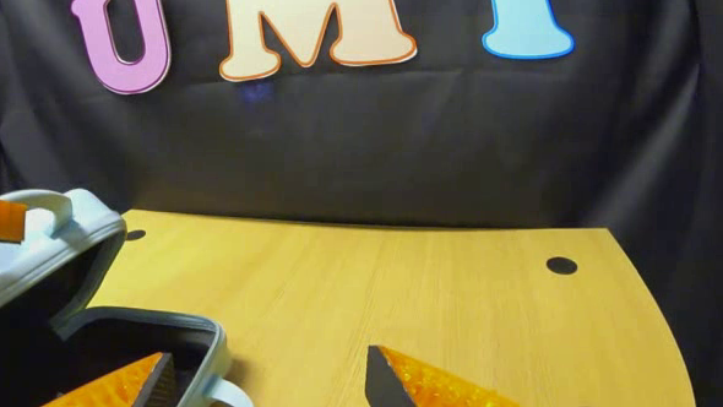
[INFO] camera range to point (444, 324) (millimetres): 507
[INFO] distance to point (409, 115) minus distance to the wooden table at pixel (436, 292) (millimetres): 135
[INFO] point (554, 396) z-depth (millimetres): 364
[INFO] point (335, 119) z-depth (millimetres): 726
[INFO] point (238, 92) depth estimate (millimetres): 715
